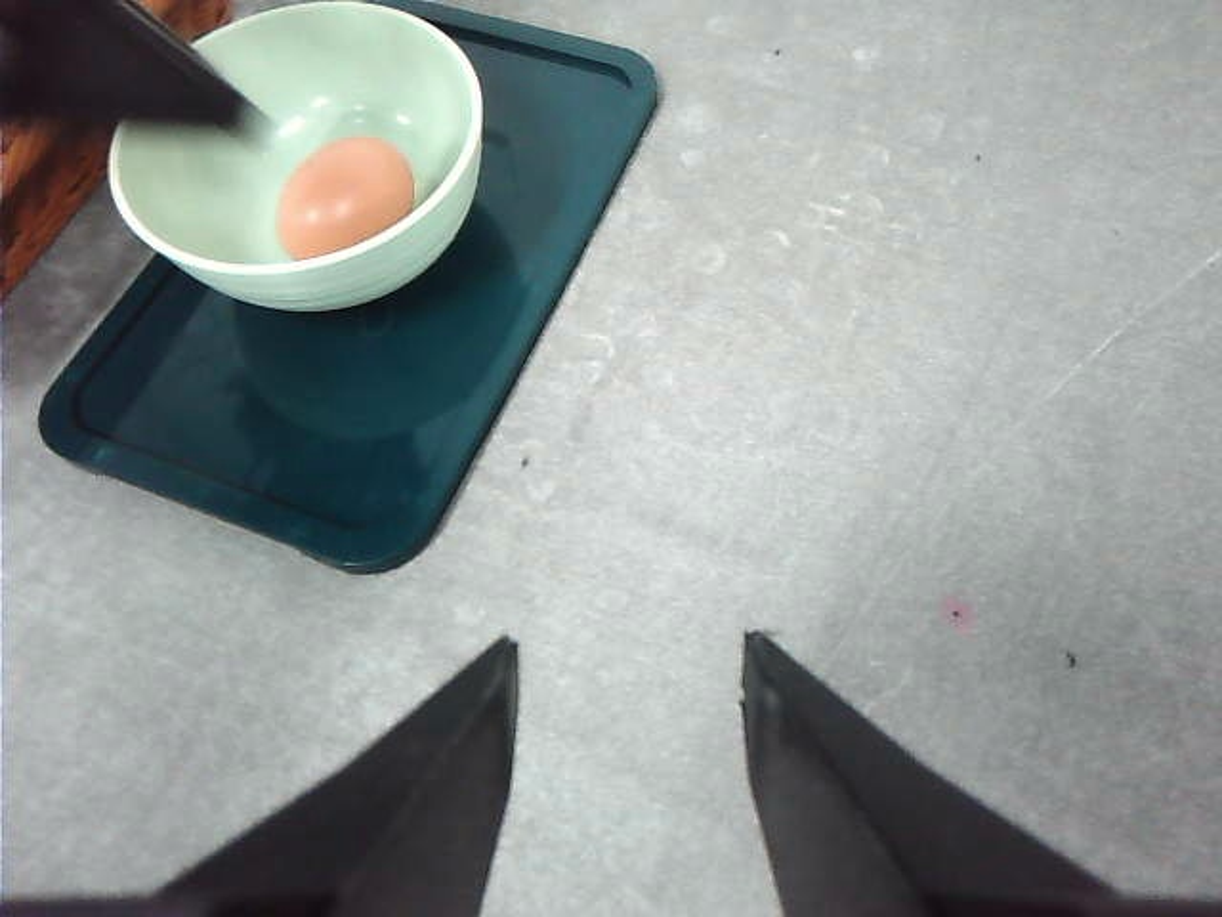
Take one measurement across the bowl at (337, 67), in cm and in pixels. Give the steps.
Physical size ≈ 11.1 cm
Edge pixels: (212, 64), (433, 261)
Size in pixels = √((433 - 212)² + (261 - 64)²) = 296 px
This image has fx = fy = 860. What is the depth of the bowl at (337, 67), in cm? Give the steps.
Distance = focal length · physical size / size in pixels = 860 · 11.1 / 296 = 32.2 cm
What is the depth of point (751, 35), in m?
0.416
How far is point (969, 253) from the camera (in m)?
0.355
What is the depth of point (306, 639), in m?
0.294
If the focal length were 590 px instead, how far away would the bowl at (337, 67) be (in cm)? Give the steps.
Distance = focal length · physical size / size in pixels = 590 · 11.1 / 296 = 22.1 cm
